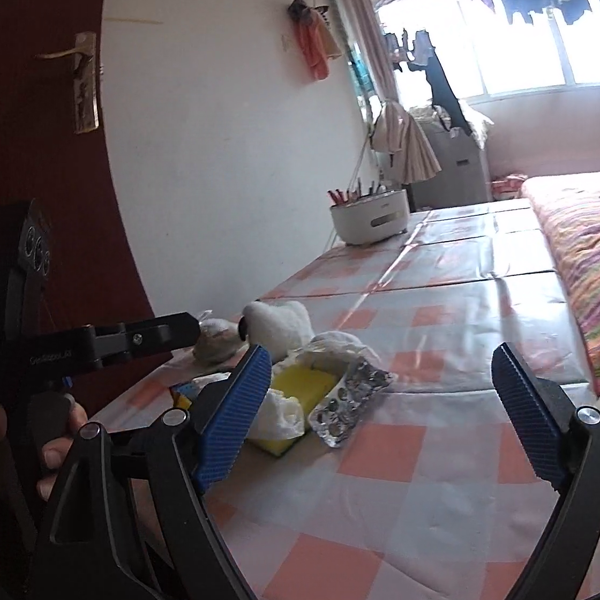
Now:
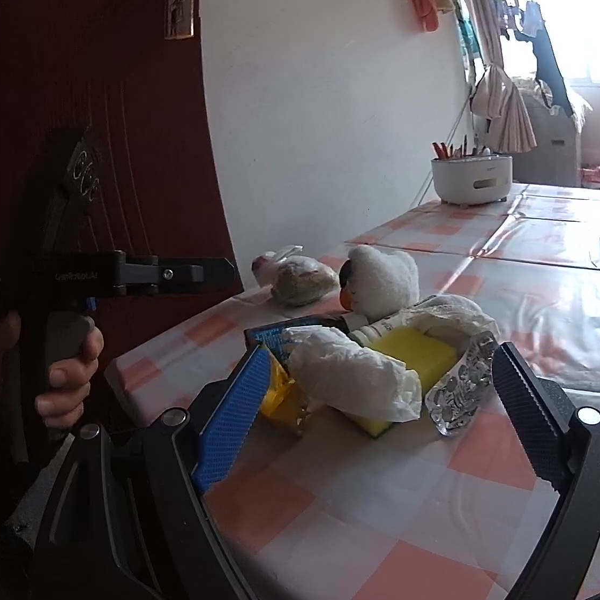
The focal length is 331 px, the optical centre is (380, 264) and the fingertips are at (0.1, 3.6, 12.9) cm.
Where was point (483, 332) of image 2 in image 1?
[358, 358]
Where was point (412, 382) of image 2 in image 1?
[293, 407]
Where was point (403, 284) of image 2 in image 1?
[292, 329]
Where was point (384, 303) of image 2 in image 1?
[277, 348]
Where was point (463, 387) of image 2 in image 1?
[346, 406]
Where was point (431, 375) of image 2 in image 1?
[313, 400]
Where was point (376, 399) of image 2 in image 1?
[263, 423]
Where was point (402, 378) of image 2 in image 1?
[280, 404]
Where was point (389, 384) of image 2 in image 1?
[271, 410]
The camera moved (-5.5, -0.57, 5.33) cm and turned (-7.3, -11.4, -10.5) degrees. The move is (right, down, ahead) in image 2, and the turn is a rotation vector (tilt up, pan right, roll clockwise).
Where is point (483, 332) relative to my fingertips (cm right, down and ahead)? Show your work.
Match in image 1: (358, 358)
Lens distortion: too large to triangulate
Depth by eye ~ 24.4 cm
Right of the camera ~ 8.0 cm
Down from the camera ~ 5.3 cm
Offset = (right, down, depth) - fingertips = (8.0, 5.3, 24.4) - (0.1, 3.6, 12.9) = (7.9, 1.7, 11.5) cm
Is that point where the fingertips would close? no
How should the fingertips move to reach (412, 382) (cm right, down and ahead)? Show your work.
Match in image 1: (293, 407)
Lens distortion: too large to triangulate
Depth by eye ~ 17.9 cm
Right of the camera ~ 1.8 cm
Down from the camera ~ 6.7 cm
Offset = (right, down, depth) - fingertips = (1.8, 6.7, 17.9) - (0.1, 3.6, 12.9) = (1.7, 3.1, 5.0) cm
Is that point where the fingertips would close? no
